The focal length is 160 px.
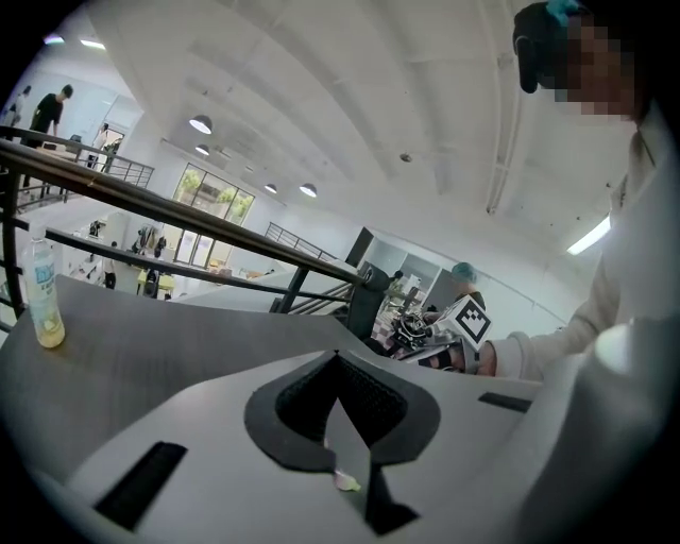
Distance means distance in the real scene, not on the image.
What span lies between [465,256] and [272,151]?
6288 mm

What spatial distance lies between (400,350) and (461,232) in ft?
9.448

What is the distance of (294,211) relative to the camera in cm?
634.8

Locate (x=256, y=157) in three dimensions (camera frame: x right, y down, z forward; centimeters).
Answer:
(-303.5, -429.3, 498.9)

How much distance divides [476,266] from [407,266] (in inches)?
96.11

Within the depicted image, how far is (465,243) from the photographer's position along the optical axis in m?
2.594

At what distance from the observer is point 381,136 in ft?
8.472

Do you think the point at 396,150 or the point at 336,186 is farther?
the point at 336,186

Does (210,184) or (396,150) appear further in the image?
(210,184)

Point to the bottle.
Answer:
[41,293]

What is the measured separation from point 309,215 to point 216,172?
4.156 metres

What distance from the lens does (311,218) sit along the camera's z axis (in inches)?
223.42

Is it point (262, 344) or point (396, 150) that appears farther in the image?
point (396, 150)

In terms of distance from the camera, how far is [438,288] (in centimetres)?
414.3

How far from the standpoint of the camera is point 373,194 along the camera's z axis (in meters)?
4.132

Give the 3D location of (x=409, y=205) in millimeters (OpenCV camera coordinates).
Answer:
(1763, -1548, 3484)

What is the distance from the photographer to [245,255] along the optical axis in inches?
240.16

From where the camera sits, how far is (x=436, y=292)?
4147 millimetres
